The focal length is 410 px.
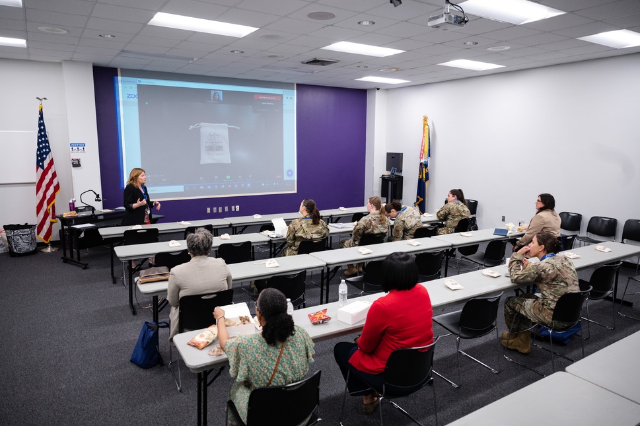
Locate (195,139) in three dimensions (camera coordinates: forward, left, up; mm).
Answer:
(8841, 2711, 1593)

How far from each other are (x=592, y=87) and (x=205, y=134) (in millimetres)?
7444

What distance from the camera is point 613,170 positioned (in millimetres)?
6641

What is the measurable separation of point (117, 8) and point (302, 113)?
19.9 ft

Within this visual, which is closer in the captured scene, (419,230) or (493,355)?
(493,355)

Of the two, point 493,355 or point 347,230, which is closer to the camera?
point 493,355

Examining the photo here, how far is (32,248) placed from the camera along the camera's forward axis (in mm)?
7133

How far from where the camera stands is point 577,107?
277 inches

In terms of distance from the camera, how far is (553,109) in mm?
7407

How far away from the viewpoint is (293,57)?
6901mm

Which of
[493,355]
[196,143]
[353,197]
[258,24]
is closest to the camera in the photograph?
[493,355]

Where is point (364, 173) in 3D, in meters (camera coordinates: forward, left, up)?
(11.49, -1.25, 1.12)

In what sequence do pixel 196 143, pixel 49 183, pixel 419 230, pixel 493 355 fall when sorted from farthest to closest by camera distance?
pixel 196 143 > pixel 49 183 > pixel 419 230 > pixel 493 355

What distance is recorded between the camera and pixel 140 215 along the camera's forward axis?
630 cm

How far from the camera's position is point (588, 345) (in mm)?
4107

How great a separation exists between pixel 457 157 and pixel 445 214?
3071 mm

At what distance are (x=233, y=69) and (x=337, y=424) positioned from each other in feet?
22.9

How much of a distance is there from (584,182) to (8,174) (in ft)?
33.5

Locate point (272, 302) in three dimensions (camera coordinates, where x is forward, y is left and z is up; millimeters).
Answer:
(2052, 239, -450)

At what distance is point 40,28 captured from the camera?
5106 millimetres

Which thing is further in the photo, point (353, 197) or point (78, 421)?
point (353, 197)

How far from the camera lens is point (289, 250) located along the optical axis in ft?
17.8

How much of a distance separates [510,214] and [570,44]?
3.54 m
